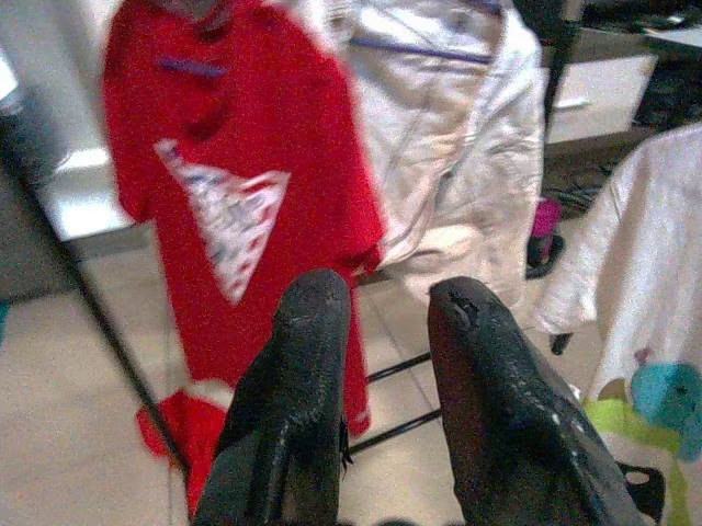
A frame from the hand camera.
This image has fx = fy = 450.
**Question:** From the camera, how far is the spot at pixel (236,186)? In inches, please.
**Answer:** 18.3 in

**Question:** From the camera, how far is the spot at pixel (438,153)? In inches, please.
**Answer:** 19.8 in

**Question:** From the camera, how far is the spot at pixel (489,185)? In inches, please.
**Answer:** 20.7 in

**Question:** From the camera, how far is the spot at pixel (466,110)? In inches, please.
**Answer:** 18.2 in

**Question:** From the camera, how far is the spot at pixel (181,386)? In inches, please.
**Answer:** 35.2 in

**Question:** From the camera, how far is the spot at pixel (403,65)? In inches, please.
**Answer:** 18.7 in

